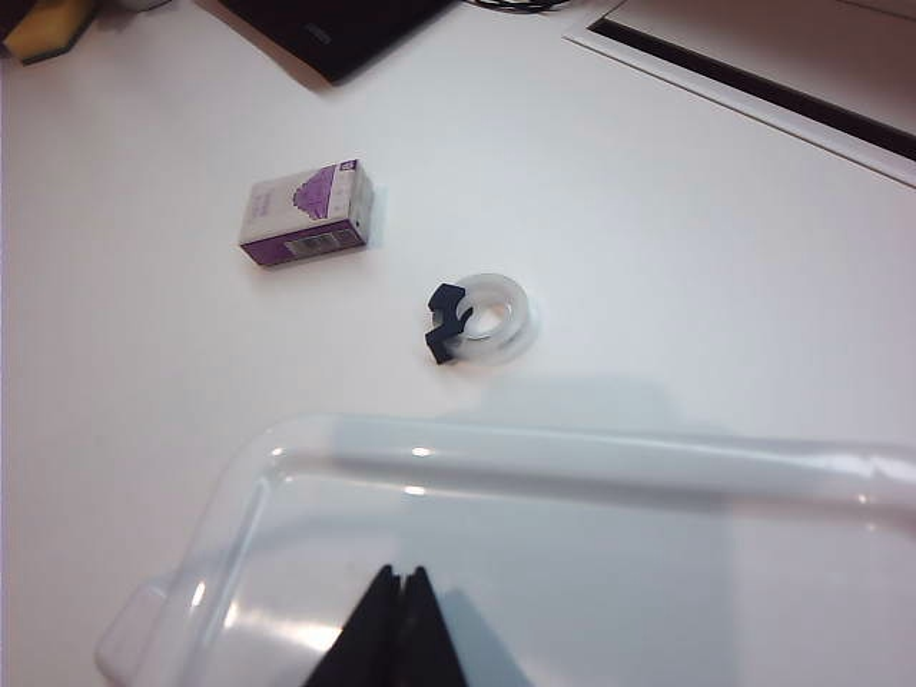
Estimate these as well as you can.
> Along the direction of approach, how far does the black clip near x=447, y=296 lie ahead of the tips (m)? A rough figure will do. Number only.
0.23
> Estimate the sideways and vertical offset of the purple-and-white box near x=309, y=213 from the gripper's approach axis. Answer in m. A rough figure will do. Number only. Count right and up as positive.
(-0.09, -0.06)
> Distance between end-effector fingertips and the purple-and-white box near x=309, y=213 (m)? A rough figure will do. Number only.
0.33
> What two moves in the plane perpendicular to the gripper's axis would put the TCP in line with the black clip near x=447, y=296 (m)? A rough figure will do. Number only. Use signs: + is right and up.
(-0.01, -0.07)
